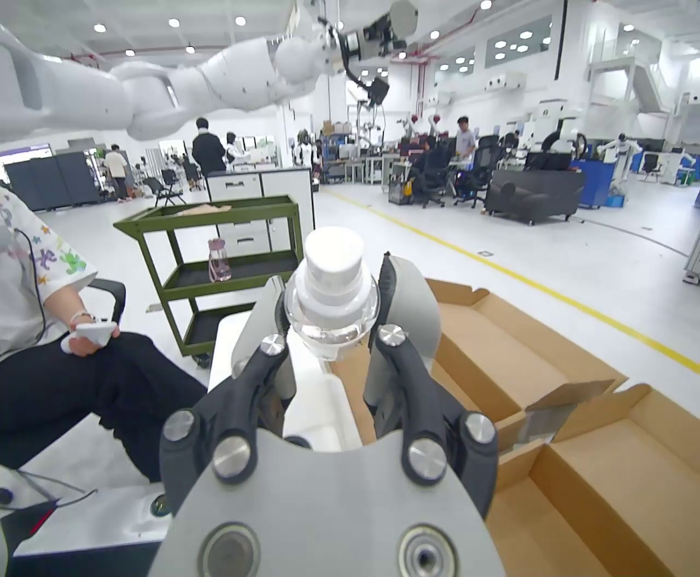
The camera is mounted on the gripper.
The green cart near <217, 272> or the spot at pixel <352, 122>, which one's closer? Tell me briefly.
It's the green cart near <217, 272>.
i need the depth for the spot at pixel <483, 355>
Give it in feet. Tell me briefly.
1.4 feet, roughly.
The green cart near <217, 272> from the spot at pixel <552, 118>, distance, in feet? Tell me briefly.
About 12.2 feet.
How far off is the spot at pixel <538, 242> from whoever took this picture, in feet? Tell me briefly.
Its depth is about 8.1 feet.
